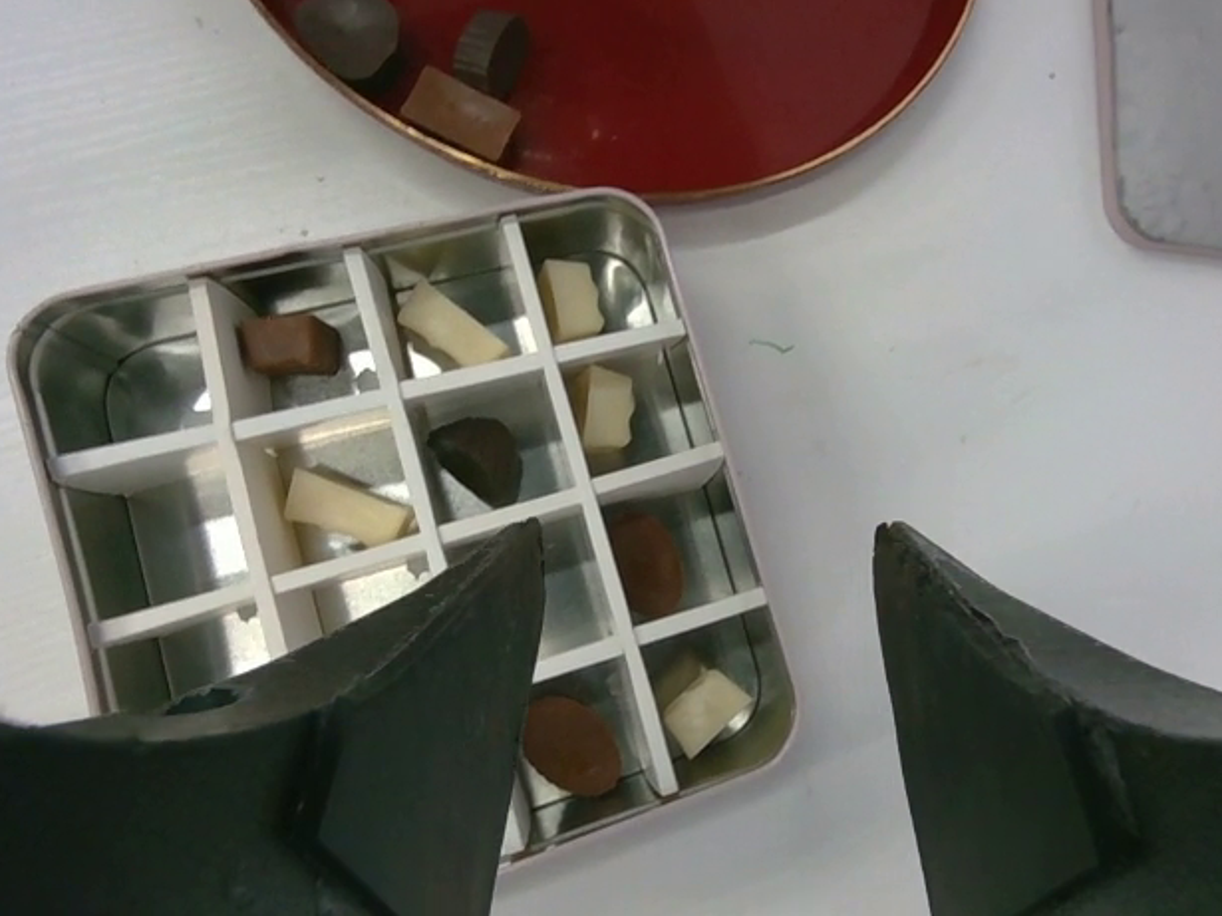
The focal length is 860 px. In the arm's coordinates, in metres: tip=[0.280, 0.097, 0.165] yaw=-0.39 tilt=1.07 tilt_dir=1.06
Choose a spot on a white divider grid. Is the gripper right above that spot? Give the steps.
White divider grid: at (126, 467)
Going straight down, the gripper lands at: (620, 562)
Offset right in the picture: about -0.137 m
Offset up in the picture: about 0.024 m
Picture right, in the arm's axes = (cos(yaw), sin(yaw)) = (cos(-0.39), sin(-0.39)) = (0.925, -0.380)
Picture up, in the arm's axes = (-sin(yaw), cos(yaw)) = (0.380, 0.925)
Move = offset right * picture right + offset up * picture up = -0.137 * (0.925, -0.380) + 0.024 * (0.380, 0.925) = (-0.118, 0.074) m
Goal = tip + move = (0.280, 0.097) + (-0.118, 0.074) = (0.162, 0.171) m
Length of the move = sqrt((-0.118)^2 + 0.074^2) = 0.139 m
Lined up (within 0.02 m)? 0.139 >= 0.02, so no
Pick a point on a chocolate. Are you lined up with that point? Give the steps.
Chocolate: at (469, 444)
Going straight down, the gripper lands at: (620, 562)
Offset right in the picture: about -0.048 m
Offset up in the picture: about 0.037 m
Picture right, in the arm's axes = (cos(yaw), sin(yaw)) = (cos(-0.39), sin(-0.39)) = (0.925, -0.380)
Picture up, in the arm's axes = (-sin(yaw), cos(yaw)) = (0.380, 0.925)
Move = offset right * picture right + offset up * picture up = -0.048 * (0.925, -0.380) + 0.037 * (0.380, 0.925) = (-0.030, 0.052) m
Goal = tip + move = (0.280, 0.097) + (-0.030, 0.052) = (0.250, 0.149) m
Length of the move = sqrt((-0.030)^2 + 0.052^2) = 0.060 m
Lined up (within 0.02 m)? 0.060 >= 0.02, so no
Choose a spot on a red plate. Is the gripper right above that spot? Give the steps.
Red plate: at (716, 70)
Going straight down, the gripper lands at: (620, 562)
Offset right in the picture: about 0.037 m
Offset up in the picture: about 0.191 m
Picture right, in the arm's axes = (cos(yaw), sin(yaw)) = (cos(-0.39), sin(-0.39)) = (0.925, -0.380)
Picture up, in the arm's axes = (-sin(yaw), cos(yaw)) = (0.380, 0.925)
Move = offset right * picture right + offset up * picture up = 0.037 * (0.925, -0.380) + 0.191 * (0.380, 0.925) = (0.107, 0.163) m
Goal = tip + move = (0.280, 0.097) + (0.107, 0.163) = (0.387, 0.260) m
Length of the move = sqrt(0.107^2 + 0.163^2) = 0.195 m
Lined up (within 0.02 m)? 0.195 >= 0.02, so no
